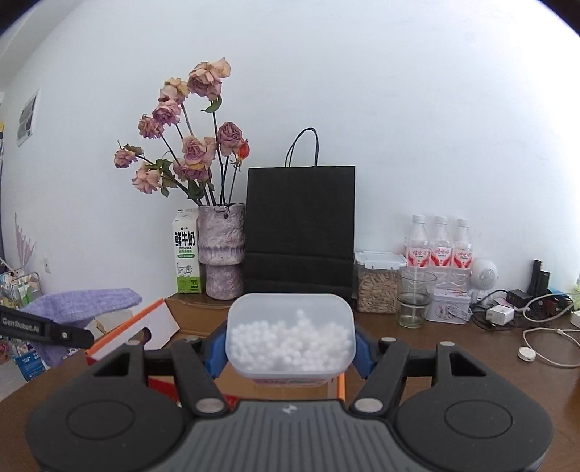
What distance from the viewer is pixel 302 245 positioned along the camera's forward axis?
0.596 m

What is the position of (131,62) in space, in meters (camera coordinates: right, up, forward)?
(-0.635, 0.793, 0.706)

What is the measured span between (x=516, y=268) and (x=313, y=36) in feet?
2.866

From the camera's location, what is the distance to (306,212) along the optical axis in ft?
1.909

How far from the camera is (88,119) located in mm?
808

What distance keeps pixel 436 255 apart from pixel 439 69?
0.514 m

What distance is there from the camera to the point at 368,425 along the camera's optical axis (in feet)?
0.158

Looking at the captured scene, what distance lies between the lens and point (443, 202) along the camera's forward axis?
593 mm

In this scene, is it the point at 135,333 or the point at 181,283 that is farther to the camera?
the point at 181,283

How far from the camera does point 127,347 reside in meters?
0.080

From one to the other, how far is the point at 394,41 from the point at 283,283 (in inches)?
29.07

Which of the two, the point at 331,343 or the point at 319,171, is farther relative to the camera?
the point at 319,171

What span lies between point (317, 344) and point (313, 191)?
499mm

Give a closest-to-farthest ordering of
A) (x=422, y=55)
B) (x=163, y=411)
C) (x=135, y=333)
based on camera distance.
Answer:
(x=163, y=411) < (x=135, y=333) < (x=422, y=55)

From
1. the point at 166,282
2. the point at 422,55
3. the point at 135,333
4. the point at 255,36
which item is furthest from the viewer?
the point at 166,282

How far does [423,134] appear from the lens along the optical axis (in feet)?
1.867

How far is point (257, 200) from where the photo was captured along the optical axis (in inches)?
23.87

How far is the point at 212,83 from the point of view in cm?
38.9

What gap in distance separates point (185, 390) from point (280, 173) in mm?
577

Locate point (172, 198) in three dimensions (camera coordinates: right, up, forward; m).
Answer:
(-0.376, 0.203, 0.780)

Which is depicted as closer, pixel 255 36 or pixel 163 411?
pixel 163 411

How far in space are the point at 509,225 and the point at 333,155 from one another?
52.5 cm

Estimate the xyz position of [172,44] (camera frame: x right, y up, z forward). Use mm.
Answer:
(-421, 777, 655)
